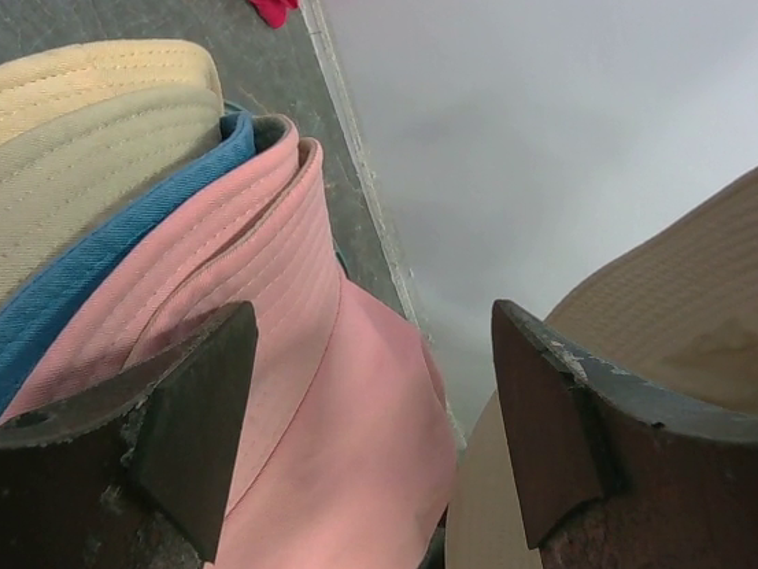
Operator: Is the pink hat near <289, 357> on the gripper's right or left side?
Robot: left
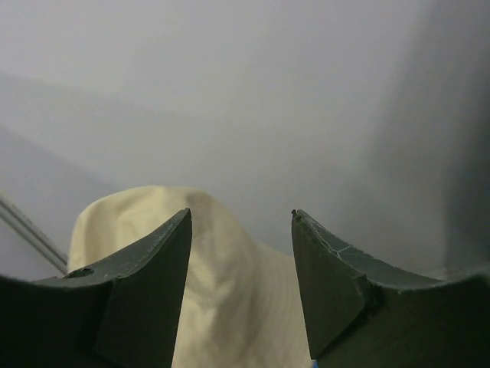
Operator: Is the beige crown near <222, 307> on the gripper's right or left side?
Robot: left
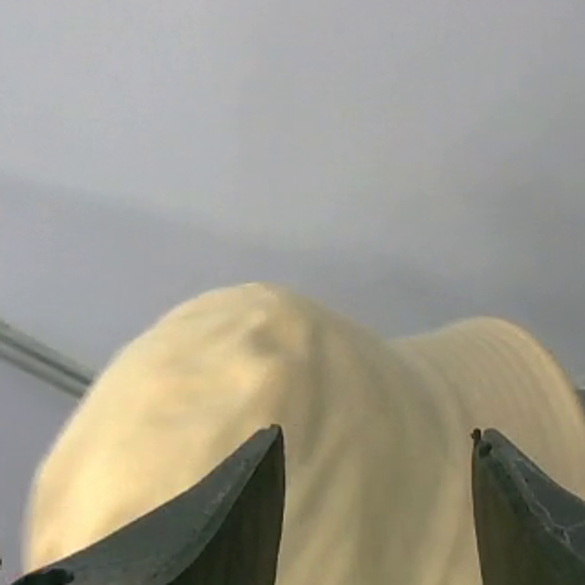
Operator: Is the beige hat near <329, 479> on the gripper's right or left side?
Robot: left
